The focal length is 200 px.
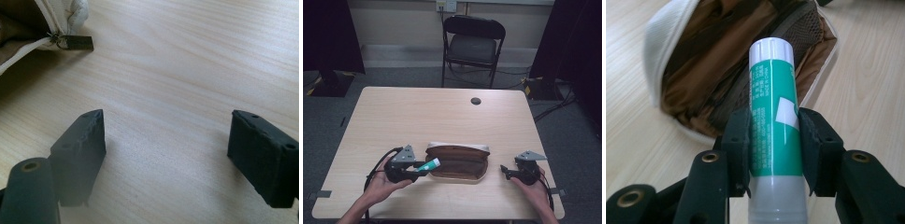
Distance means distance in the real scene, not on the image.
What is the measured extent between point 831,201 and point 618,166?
0.603 feet

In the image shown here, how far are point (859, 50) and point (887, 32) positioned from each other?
0.061 m

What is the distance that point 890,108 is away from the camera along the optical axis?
214 millimetres

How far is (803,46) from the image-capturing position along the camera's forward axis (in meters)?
0.224

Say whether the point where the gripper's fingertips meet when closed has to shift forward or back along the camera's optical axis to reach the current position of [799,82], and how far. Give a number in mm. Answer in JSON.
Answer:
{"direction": "forward", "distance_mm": 98}

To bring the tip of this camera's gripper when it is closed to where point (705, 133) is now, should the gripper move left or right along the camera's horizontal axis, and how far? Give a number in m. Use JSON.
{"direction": "left", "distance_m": 0.047}

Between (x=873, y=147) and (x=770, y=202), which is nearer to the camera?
(x=770, y=202)

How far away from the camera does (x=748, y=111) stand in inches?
3.94

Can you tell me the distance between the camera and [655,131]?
0.635 feet

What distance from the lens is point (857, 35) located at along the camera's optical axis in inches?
10.85

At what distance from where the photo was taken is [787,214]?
3.08 inches

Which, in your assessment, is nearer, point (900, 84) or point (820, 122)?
point (820, 122)

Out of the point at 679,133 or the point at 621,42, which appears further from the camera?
the point at 621,42

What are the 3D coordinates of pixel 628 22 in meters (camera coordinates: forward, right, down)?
(0.275, -0.174, -0.122)

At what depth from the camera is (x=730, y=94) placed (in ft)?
0.548

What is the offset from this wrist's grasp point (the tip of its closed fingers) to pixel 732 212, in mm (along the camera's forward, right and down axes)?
(46, -27, 72)

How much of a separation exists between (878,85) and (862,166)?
20.2cm

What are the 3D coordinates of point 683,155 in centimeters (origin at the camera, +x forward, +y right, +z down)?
(18.2, -6.5, 3.9)

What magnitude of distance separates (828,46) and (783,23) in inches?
2.38

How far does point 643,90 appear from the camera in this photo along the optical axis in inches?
8.55

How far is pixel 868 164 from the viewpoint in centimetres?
6.6

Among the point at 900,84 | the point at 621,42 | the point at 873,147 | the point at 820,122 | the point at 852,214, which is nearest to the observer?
the point at 852,214

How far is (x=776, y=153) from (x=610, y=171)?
163mm

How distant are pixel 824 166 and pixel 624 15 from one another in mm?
336

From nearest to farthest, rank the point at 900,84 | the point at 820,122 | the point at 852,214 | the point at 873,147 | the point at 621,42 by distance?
the point at 852,214 < the point at 820,122 < the point at 873,147 < the point at 900,84 < the point at 621,42

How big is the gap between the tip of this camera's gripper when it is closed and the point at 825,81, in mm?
144

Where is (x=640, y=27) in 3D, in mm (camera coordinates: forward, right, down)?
(271, -156, -114)
